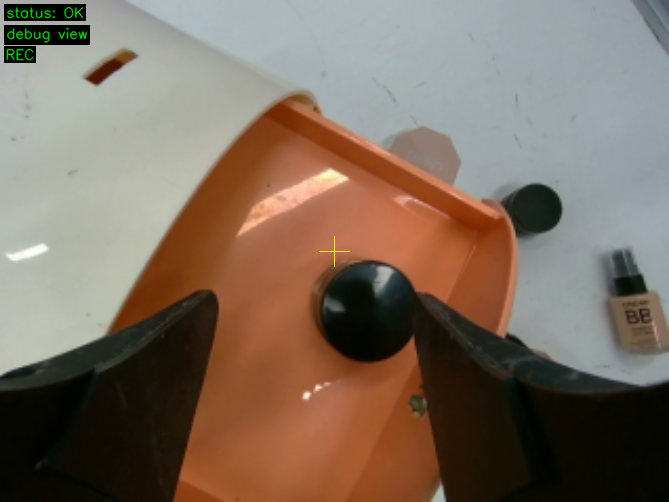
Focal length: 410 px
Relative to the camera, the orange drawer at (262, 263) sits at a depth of 20.9 centimetres.
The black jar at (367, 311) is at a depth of 18.2 centimetres.
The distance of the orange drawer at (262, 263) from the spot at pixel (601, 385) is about 16.3 centimetres.
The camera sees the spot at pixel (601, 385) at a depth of 6.7 centimetres.
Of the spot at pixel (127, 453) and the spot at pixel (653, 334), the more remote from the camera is the spot at pixel (653, 334).
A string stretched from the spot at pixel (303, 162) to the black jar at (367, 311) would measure 8.5 centimetres.
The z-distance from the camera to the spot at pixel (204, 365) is 13.8 centimetres.
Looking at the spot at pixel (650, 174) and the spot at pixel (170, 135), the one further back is the spot at pixel (650, 174).
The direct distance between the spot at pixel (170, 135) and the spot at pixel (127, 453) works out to 10.2 centimetres.
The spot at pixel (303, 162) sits 21.4 centimetres from the camera.
